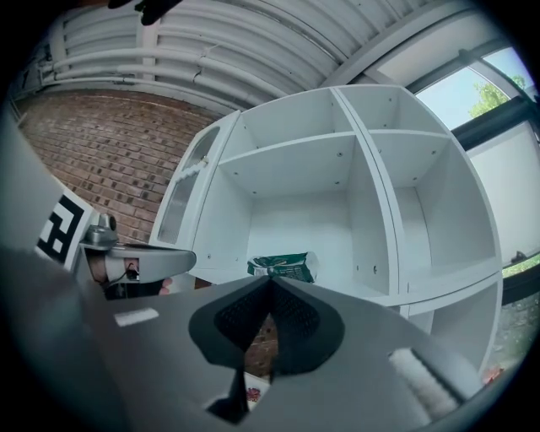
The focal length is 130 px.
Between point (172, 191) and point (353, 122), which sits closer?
point (353, 122)

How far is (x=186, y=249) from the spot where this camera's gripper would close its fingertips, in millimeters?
247

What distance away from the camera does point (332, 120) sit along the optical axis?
43.5cm

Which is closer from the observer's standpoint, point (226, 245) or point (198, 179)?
point (198, 179)

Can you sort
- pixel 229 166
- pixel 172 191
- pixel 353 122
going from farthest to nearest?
1. pixel 172 191
2. pixel 229 166
3. pixel 353 122

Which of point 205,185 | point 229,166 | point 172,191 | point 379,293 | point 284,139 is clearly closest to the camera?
point 379,293

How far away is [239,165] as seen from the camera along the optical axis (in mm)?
362

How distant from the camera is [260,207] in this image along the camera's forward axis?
0.532 metres

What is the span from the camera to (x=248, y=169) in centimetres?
37.4

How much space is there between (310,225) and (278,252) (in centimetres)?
14.6

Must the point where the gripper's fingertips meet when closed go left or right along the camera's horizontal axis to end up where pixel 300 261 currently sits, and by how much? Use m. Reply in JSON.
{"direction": "right", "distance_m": 0.067}

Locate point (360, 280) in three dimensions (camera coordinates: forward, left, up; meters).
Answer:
(0.250, -0.214, -0.161)

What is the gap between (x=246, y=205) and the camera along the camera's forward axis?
50.7 centimetres

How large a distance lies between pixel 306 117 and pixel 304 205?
0.376 meters

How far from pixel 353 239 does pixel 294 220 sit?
0.676ft

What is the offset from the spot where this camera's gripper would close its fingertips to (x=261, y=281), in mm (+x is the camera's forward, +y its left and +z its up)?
(-11, 1, -1)

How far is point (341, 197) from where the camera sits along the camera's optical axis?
1.358 ft

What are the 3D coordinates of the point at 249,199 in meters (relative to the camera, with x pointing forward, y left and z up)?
(0.528, 0.094, 0.060)

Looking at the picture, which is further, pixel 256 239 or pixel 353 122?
pixel 256 239

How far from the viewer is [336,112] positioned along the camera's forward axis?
1.128ft

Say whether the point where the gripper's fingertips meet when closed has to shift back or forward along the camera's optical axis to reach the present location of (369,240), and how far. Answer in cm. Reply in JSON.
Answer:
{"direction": "forward", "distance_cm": 11.0}

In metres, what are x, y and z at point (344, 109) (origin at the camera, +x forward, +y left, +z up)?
(0.260, -0.199, 0.285)

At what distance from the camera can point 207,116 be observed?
2.984ft

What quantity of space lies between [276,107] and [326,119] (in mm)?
217

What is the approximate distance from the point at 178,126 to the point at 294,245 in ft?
3.890

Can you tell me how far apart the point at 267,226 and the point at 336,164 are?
1.036ft

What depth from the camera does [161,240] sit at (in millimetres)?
346
